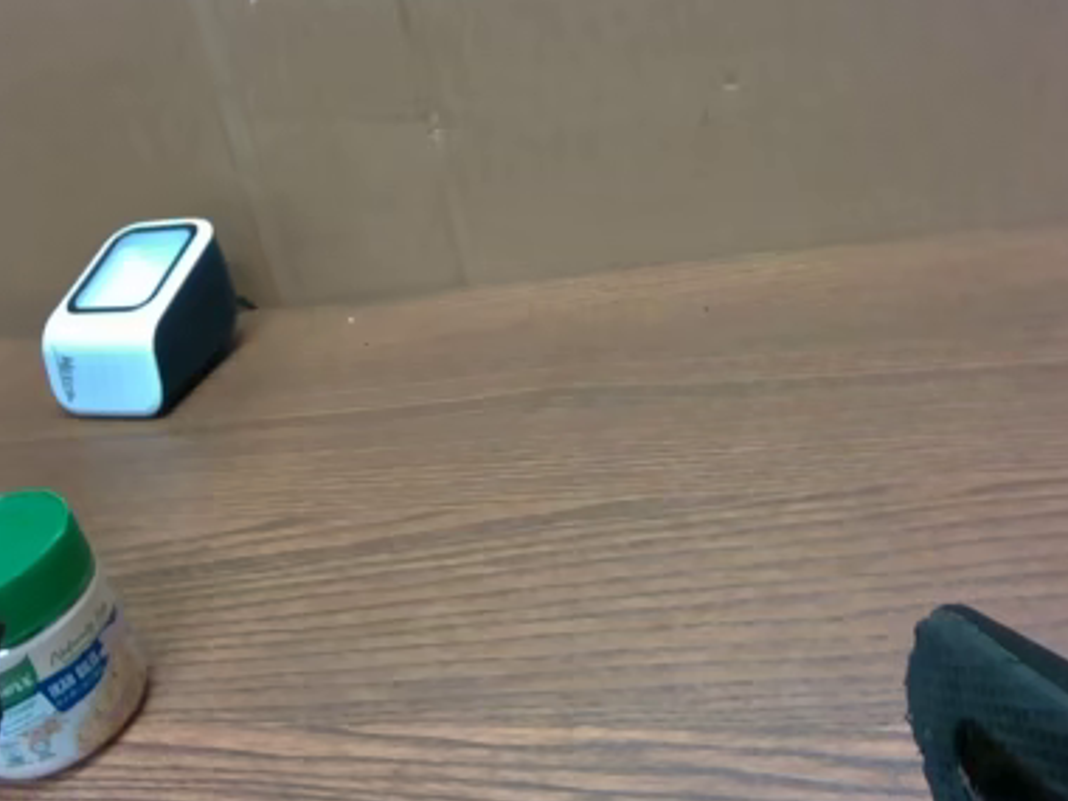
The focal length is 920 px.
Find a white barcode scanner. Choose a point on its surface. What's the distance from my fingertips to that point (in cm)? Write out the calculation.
Where the fingertips would meet: at (473, 648), depth ≈ 9.5 cm
White barcode scanner: at (136, 341), depth ≈ 55.0 cm
Forward = object depth − fingertip depth = 55.0 − 9.5 = 45.5 cm
Right of the fingertips ≈ -20.5 cm
Down from the fingertips ≈ -1.8 cm
Straight-line distance = √(forward² + right² + down²) = √(45.5² + (-20.5)² + (-1.8)²) = 49.9 cm
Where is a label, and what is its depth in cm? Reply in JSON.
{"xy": [74, 673], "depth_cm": 32.0}
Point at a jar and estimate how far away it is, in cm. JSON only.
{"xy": [7, 555], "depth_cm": 31.4}
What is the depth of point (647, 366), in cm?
50.6
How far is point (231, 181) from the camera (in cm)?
66.6
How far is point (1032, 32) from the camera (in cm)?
52.2
